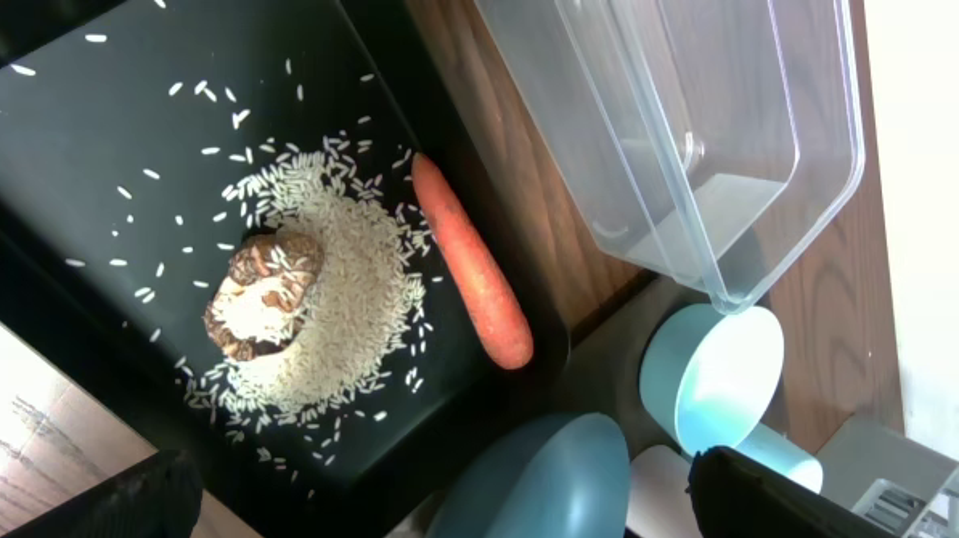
the carrot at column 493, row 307 left/right of gripper ... right
horizontal and vertical end effector correction for the black tray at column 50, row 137 ... left by 15.2 cm, up by 3.8 cm
remaining stroke from fingertips to the carrot ... 18.4 cm
sensor-to-black tray distance ... 19.8 cm
